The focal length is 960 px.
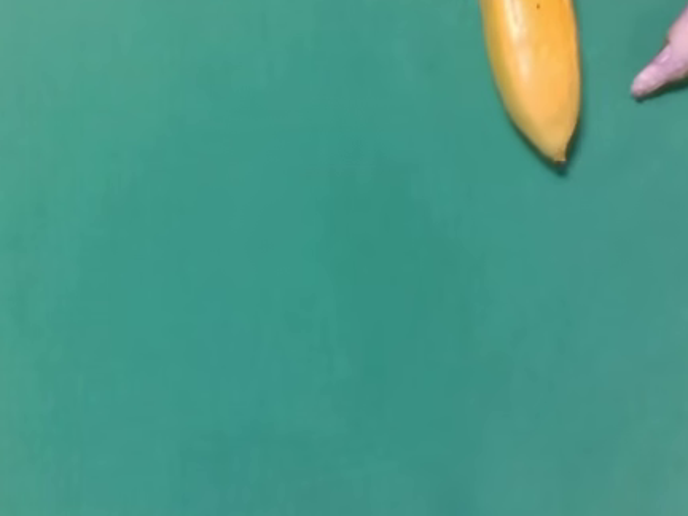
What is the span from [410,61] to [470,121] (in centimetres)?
3.3

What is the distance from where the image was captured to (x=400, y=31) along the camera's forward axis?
0.380m

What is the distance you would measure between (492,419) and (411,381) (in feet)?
0.107

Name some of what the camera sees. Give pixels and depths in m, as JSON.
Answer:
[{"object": "banana", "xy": [529, 16], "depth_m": 0.358}]

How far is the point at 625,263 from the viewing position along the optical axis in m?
0.372

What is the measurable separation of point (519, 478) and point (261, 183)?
14.4 cm

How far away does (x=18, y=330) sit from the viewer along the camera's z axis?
1.125 ft

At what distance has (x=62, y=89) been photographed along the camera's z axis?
0.361 m

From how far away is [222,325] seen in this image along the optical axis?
0.351 m

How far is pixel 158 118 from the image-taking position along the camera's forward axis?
0.363 meters

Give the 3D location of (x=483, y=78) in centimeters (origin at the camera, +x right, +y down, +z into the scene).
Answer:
(5.4, -7.0, 38.0)

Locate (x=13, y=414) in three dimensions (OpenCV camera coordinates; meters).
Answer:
(-0.116, 0.055, 0.337)

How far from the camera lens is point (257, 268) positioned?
356 millimetres

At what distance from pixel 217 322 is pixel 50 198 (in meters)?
0.077

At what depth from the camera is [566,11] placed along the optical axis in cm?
36.2
